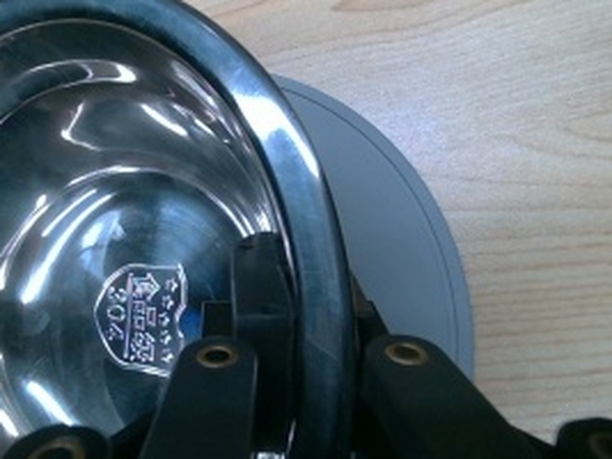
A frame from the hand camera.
Does the surface at (484, 391) appear closer to the camera than the bowl at pixel (65, 249) in this picture? yes
Camera distance of the surface at (30, 138)? 14.6 centimeters
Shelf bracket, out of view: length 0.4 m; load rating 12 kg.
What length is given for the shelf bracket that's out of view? 0.4 m
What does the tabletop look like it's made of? It looks like light-coloured wood or a wood-grain laminate.
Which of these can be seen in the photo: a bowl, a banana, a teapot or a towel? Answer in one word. Bowl
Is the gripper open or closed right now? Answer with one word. Closed
